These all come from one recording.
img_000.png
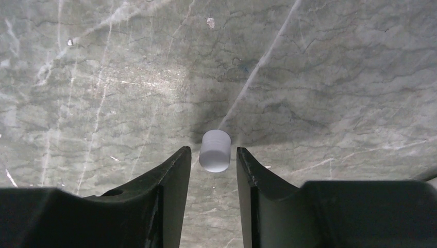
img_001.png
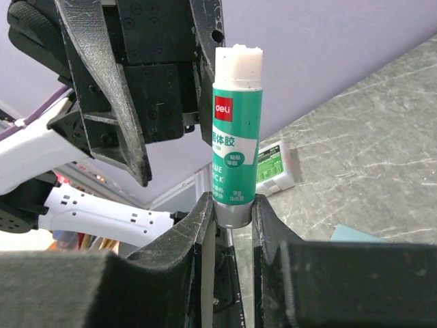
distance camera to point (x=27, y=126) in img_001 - 0.362 metres.
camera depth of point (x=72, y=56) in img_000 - 0.127 metres.
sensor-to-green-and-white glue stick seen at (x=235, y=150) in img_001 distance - 0.117 metres.
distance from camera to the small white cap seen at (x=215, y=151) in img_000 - 0.140 metres.
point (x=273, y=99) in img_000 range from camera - 0.137 metres.
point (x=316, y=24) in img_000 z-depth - 0.113 metres.
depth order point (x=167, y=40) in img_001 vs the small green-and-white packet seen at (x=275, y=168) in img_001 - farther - The small green-and-white packet seen at (x=275, y=168) in img_001.
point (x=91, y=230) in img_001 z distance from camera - 0.492 metres.
